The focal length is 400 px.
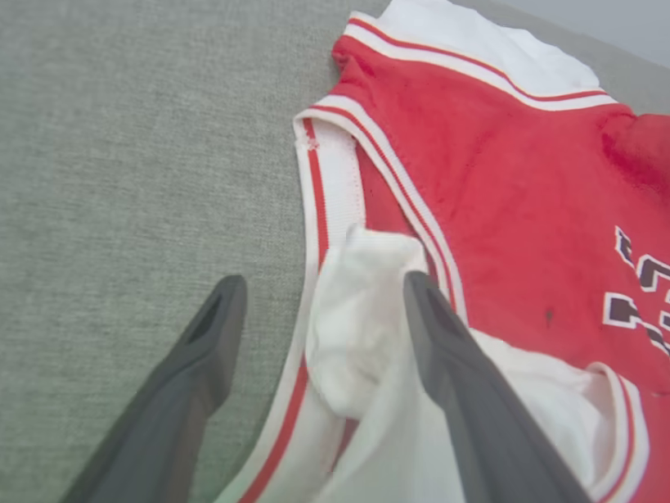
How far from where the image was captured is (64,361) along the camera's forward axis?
112mm

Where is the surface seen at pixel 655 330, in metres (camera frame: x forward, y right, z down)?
(0.167, 0.138, 0.034)

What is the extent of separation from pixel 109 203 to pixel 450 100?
0.154 metres

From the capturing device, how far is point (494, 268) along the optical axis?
0.525ft

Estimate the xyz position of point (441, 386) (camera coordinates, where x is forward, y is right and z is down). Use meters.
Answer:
(0.078, 0.021, 0.026)

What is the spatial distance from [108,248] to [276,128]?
0.081 meters

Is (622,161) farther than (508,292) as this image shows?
Yes

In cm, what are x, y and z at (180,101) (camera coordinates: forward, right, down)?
(16.5, -6.3, -6.1)

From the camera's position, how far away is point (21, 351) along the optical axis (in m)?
0.111

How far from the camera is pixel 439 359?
0.079m

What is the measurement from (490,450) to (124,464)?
0.184 feet

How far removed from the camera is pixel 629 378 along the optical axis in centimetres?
14.9

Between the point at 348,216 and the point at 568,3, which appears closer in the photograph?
the point at 348,216

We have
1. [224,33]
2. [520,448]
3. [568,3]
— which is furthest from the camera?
[568,3]

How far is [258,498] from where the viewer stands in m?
0.107

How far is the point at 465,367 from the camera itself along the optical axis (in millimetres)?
76

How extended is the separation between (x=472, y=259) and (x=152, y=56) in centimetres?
15.9

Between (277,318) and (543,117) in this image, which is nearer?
(277,318)

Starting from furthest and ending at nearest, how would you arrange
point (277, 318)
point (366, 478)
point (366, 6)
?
point (366, 6) > point (277, 318) > point (366, 478)

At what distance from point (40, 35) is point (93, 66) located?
0.028m

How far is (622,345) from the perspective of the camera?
0.505 ft

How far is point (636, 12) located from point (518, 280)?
21.53 inches

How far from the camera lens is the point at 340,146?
167mm
